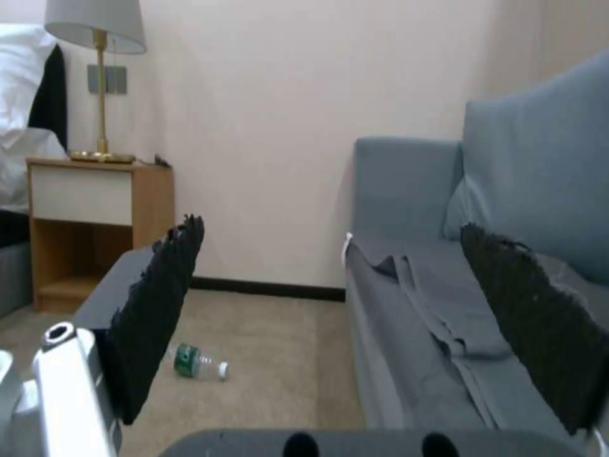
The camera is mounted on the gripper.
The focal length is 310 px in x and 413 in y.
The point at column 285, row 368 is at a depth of 98.6 centimeters.
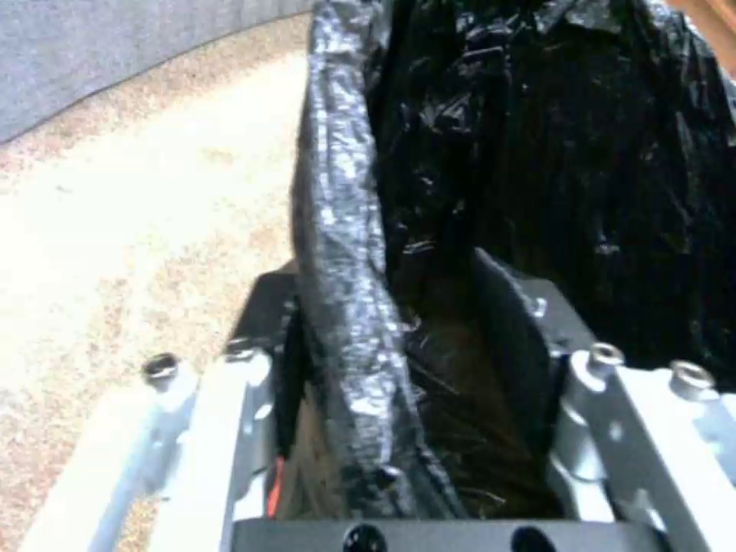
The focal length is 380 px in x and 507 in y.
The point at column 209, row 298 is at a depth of 37.4 centimeters.
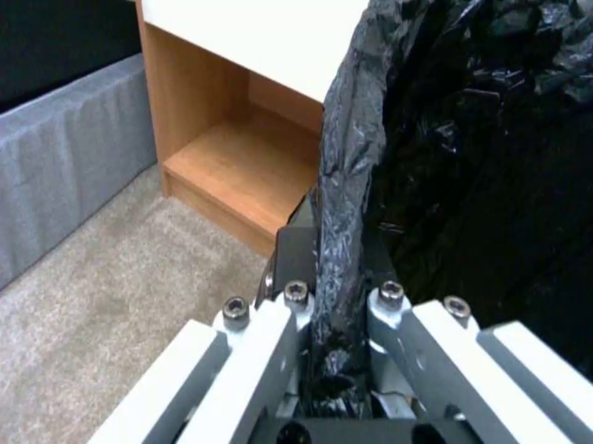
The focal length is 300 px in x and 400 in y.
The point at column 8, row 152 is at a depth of 43.2 centimeters.
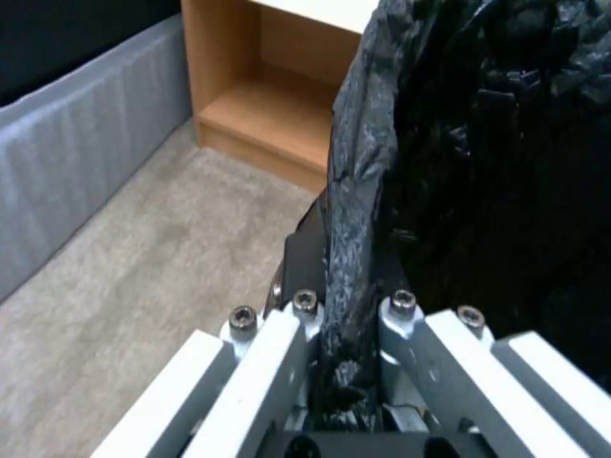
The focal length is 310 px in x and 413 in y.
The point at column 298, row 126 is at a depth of 73.5 centimeters.
